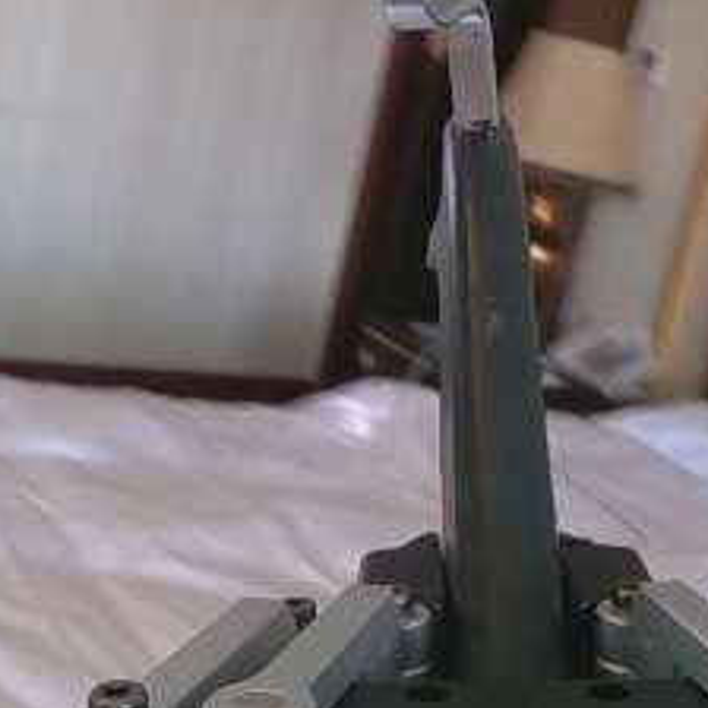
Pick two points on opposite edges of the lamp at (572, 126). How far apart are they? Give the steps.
True span ~ 33.1 cm
Endpoints: (572, 39), (572, 178)
Apparent span = 178 - 39 = 139 px
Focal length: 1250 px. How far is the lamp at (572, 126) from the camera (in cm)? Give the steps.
Depth = focal length * true span / apparent span = 1250 * 33.1 / 139 = 297.7 cm
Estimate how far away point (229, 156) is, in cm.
398.0
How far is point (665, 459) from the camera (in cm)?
203.7
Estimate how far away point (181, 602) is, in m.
1.222
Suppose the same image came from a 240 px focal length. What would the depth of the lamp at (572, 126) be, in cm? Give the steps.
Depth = focal length * true span / apparent span = 240 * 33.1 / 139 = 57.2 cm
